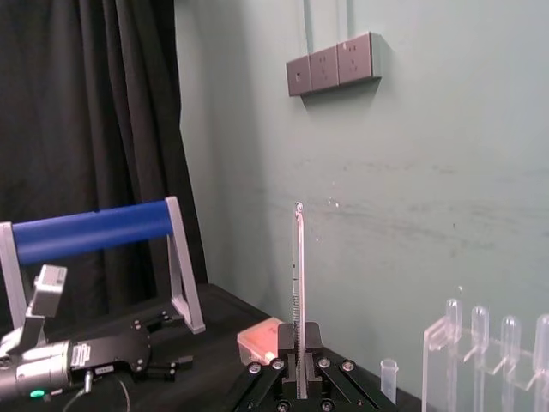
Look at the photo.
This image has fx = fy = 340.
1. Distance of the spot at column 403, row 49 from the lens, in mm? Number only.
664
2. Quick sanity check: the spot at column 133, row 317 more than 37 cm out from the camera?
Yep.
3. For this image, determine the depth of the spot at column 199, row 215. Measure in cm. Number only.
157.8
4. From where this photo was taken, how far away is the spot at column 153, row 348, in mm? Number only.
655
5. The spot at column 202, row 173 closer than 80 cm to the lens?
Nope.
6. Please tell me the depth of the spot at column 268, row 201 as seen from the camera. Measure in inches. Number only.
44.3
